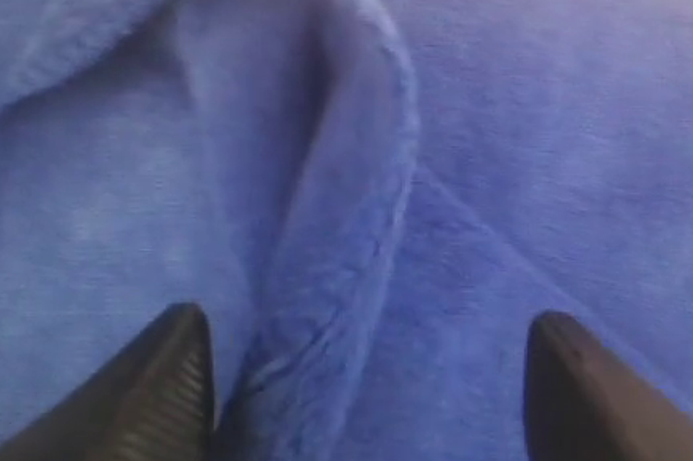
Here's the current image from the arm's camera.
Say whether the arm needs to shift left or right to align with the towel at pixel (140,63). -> left
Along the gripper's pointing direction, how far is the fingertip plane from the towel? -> 6.9 centimeters
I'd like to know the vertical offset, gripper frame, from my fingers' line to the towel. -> up by 3.1 centimeters
